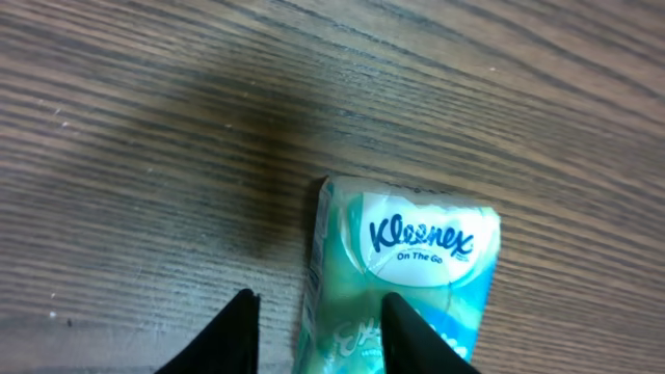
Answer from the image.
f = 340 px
The z-distance from the camera to the point at (479,112) is 4.5 inches.
The z-distance from the camera to the point at (379,245) is 3.5 inches.
The z-distance from the camera to the point at (61,76) is 3.8 inches.
The z-distance from the camera to the point at (257,310) is 3.9 inches.
The z-distance from the camera to the point at (555,322) is 5.4 inches.
